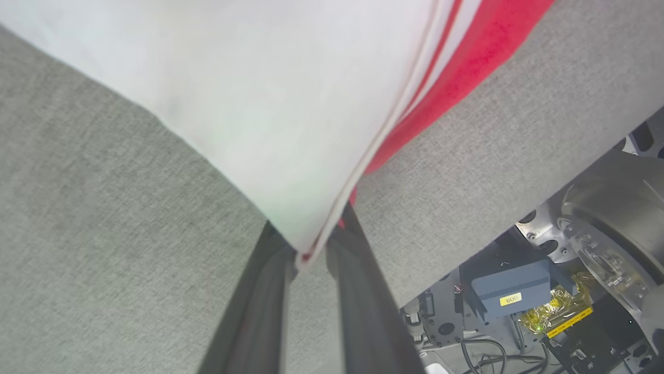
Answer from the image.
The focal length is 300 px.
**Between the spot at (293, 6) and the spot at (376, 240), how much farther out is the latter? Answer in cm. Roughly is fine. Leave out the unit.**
5

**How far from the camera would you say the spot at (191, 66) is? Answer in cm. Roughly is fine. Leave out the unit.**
9

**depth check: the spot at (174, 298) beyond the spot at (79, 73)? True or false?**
True

